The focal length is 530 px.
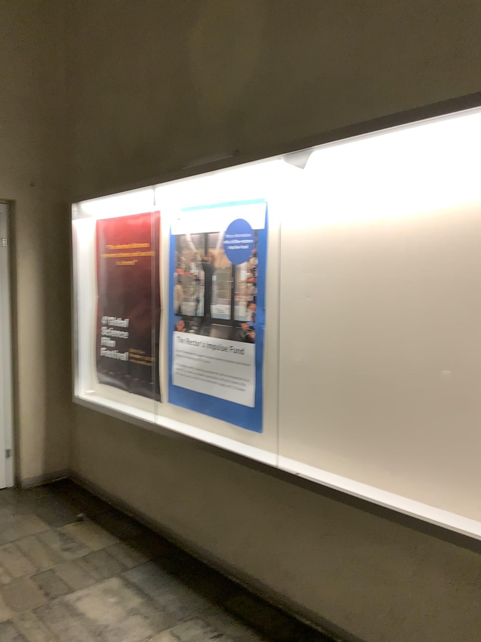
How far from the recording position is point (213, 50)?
2.90m

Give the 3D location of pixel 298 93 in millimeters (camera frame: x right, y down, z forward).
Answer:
(270, -1016, 2453)

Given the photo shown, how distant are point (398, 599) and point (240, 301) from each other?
1483 mm

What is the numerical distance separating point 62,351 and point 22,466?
3.10 feet

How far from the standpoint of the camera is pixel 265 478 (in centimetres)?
268

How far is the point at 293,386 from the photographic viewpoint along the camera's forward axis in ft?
8.18

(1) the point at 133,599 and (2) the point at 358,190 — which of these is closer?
(2) the point at 358,190

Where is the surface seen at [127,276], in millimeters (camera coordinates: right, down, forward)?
(-743, -253, 3547)

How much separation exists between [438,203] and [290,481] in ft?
4.48

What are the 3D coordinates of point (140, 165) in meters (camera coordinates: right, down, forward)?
(-0.65, -0.97, 3.47)

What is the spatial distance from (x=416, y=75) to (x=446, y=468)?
1467 millimetres

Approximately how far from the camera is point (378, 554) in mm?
2205

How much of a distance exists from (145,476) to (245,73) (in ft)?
8.36

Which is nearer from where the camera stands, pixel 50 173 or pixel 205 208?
pixel 205 208

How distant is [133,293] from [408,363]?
203 cm

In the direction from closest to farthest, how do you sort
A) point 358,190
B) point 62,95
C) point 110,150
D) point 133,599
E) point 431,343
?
point 431,343 → point 358,190 → point 133,599 → point 110,150 → point 62,95

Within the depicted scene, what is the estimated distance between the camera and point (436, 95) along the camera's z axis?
1.95 metres

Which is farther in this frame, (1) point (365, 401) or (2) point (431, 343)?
(1) point (365, 401)

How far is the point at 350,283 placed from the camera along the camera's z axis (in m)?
2.23

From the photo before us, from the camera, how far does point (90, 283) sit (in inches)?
156

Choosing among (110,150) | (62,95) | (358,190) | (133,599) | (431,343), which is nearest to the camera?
(431,343)

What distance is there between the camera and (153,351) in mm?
3367

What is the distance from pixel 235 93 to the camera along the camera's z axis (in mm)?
2771
